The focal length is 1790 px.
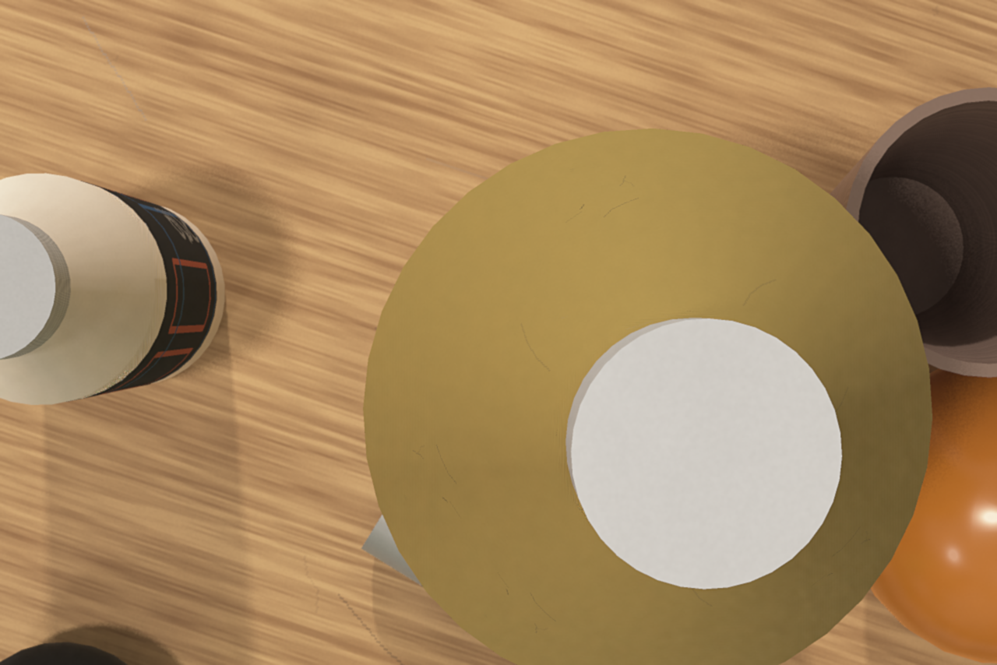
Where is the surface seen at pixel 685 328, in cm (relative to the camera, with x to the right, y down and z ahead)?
(2.1, 0.0, 19.9)

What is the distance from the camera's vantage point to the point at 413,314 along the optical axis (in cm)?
26.8

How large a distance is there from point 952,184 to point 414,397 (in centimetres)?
27.1

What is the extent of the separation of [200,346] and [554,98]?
0.121 metres

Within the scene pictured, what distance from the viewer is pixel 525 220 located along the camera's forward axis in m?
0.260

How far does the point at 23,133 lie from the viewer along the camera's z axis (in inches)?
20.04

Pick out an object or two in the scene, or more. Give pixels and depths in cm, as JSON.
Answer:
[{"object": "cup", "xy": [938, 222], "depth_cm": 50.5}]

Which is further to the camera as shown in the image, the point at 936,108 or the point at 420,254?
the point at 936,108

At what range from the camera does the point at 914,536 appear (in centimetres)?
44.7

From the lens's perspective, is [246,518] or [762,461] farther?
[246,518]

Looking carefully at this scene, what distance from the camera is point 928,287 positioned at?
50.5cm

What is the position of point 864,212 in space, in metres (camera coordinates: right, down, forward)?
(0.103, -0.034, 0.505)

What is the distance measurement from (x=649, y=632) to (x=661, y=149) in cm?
7.2

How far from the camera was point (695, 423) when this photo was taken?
7.82 inches

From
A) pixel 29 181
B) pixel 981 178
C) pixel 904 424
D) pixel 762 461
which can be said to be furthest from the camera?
pixel 981 178

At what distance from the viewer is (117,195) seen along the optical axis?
1.400ft

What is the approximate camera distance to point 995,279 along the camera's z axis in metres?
0.476

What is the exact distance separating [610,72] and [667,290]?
0.288 m
